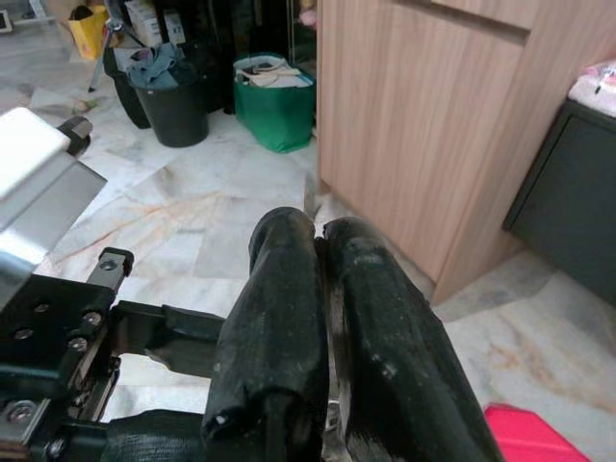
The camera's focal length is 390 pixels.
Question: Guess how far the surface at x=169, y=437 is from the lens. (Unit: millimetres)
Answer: Somewhere near 89 millimeters.

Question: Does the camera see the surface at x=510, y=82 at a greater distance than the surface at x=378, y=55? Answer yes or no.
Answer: no

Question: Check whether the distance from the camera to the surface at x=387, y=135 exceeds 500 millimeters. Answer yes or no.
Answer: yes

